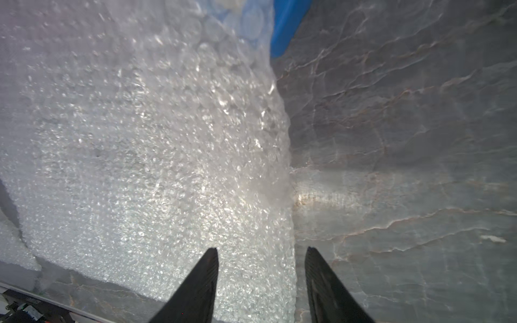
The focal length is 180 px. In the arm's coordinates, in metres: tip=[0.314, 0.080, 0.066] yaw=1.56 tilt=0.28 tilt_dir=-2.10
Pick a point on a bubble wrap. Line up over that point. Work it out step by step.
Bubble wrap: at (144, 121)
Going straight down, the gripper lands at: (278, 199)
Offset right in the image ≈ -0.118 m
Offset up in the image ≈ 0.055 m
Image right, in the arm's axes = (cos(yaw), sin(yaw)) = (cos(1.56), sin(1.56)) = (0.011, 1.000)
Image up, in the arm's axes = (-sin(yaw), cos(yaw)) = (-1.000, 0.011)
Move = offset right × image right + offset up × image up = -0.118 × (0.011, 1.000) + 0.055 × (-1.000, 0.011) = (-0.056, -0.117) m
Goal = tip + move = (0.314, 0.080) + (-0.056, -0.117) = (0.258, -0.037) m
Distance to move = √((-0.056)² + (-0.117)²) = 0.130 m
Already lined up (within 0.02 m)? 0.130 ≥ 0.02, so no
